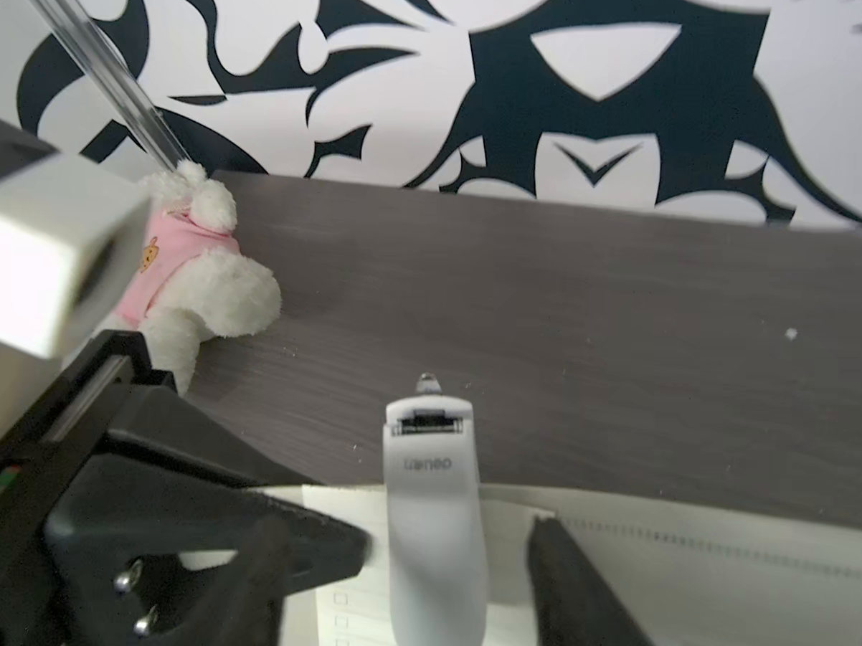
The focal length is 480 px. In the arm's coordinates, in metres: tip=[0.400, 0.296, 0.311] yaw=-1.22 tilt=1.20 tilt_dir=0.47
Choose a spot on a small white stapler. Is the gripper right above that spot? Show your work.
Small white stapler: pixel (440, 582)
Spot straight below the gripper: (451, 561)
Gap right in the image ≈ -0.003 m
Gap up in the image ≈ -0.003 m
Image right, in the arm's axes = (cos(yaw), sin(yaw)) = (cos(-1.22), sin(-1.22)) = (0.344, -0.939)
Image up, in the arm's axes = (-sin(yaw), cos(yaw)) = (0.939, 0.344)
Move = gap right * image right + gap up * image up = -0.003 * (0.344, -0.939) + (-0.003) * (0.939, 0.344) = (-0.004, 0.002) m
New position = tip + move = (0.400, 0.296) + (-0.004, 0.002) = (0.396, 0.298) m
Distance to move = sqrt((-0.004)^2 + 0.002^2) = 0.004 m
Lined up (within 0.02 m)? 0.004 < 0.02, so yes
